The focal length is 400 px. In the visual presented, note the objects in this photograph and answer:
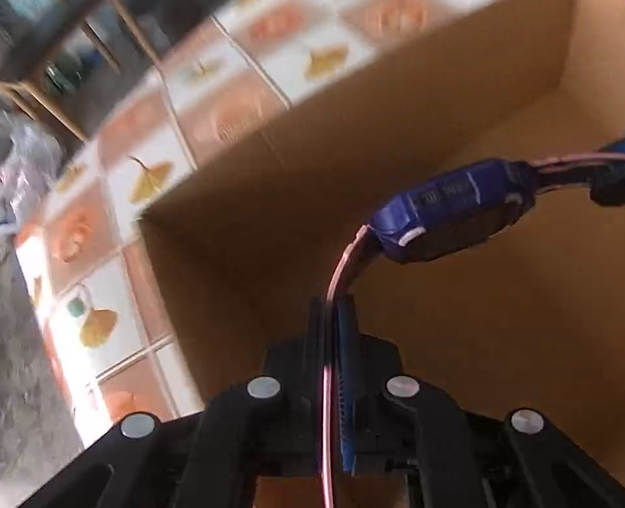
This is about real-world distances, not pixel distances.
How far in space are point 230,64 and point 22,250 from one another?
34.0 centimetres

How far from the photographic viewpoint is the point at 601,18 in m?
0.161

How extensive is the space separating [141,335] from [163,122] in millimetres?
215

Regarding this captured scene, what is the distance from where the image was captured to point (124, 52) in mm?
1288

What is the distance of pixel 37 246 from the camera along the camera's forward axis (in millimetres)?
381

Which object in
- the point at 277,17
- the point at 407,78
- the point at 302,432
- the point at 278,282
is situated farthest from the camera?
the point at 277,17

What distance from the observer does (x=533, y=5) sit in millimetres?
182

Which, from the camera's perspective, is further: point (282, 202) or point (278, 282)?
point (278, 282)

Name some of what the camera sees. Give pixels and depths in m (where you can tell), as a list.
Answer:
- cardboard box [614, 296]: 0.196 m
- blue rectangular watch [452, 212]

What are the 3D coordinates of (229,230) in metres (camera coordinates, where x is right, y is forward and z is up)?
(-0.050, 0.235, 0.014)

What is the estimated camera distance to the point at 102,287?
1.047ft

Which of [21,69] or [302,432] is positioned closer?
[302,432]

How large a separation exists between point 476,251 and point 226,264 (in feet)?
0.525

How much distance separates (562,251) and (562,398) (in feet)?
0.302

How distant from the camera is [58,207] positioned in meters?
0.387

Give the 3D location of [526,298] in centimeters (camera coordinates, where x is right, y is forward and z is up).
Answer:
(12.8, 21.5, -2.9)

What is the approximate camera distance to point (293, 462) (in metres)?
0.069

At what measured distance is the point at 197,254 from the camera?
9.22 inches
